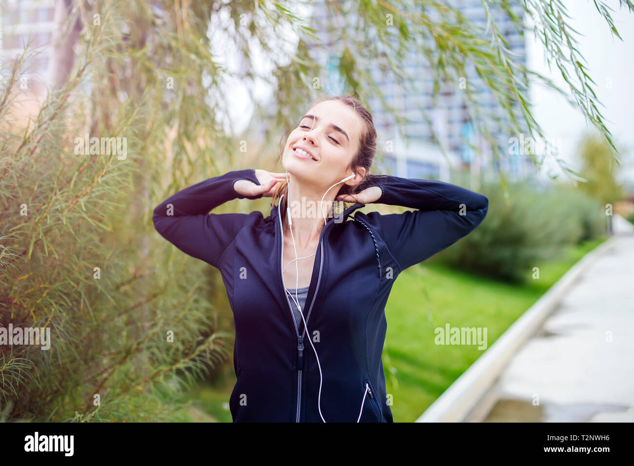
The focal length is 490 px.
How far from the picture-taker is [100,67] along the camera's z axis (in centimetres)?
220

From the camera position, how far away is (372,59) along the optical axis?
3.00 metres

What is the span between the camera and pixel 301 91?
295 centimetres

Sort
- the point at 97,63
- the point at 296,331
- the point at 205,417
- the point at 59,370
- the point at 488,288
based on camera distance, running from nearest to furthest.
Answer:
the point at 296,331 < the point at 59,370 < the point at 97,63 < the point at 205,417 < the point at 488,288

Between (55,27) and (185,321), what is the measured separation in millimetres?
1734

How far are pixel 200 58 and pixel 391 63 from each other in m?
0.99

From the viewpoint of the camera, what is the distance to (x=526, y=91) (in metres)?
2.23

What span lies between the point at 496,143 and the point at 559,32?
0.85 meters

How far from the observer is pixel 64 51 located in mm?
2621

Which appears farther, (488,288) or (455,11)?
(488,288)

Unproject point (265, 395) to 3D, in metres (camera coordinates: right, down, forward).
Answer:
(-0.17, 0.52, 1.58)

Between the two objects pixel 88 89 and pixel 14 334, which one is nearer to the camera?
pixel 14 334

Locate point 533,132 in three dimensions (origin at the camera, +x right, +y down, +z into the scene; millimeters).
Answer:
(879, -409, 1993)

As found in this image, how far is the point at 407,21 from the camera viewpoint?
2.81m

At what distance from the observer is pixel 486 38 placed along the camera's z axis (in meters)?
2.32

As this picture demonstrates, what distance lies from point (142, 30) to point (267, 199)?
63.4 inches

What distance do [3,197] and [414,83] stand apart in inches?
86.2

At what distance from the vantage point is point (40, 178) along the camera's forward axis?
178 cm

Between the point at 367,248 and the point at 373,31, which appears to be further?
the point at 373,31

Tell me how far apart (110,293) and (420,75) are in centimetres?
220

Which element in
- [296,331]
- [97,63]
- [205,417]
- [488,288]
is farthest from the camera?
[488,288]

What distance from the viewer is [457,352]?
5598 millimetres

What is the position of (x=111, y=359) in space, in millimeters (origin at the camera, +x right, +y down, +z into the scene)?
(-966, 598, 2311)
